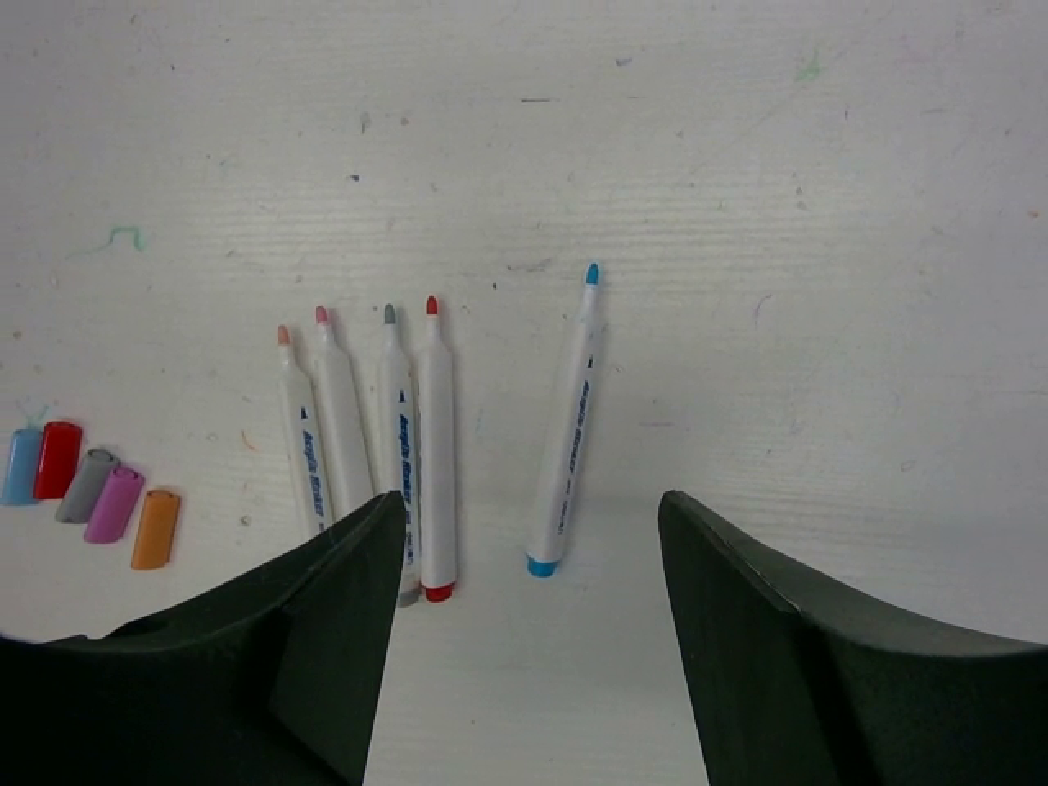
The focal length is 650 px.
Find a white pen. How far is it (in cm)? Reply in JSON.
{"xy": [565, 434], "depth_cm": 23.0}
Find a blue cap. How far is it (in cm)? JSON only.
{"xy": [27, 441], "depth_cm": 25.8}
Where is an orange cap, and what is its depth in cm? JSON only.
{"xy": [158, 519], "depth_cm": 25.3}
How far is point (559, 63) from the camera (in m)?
0.224
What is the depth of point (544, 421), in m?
0.236
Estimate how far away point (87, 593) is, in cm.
26.9
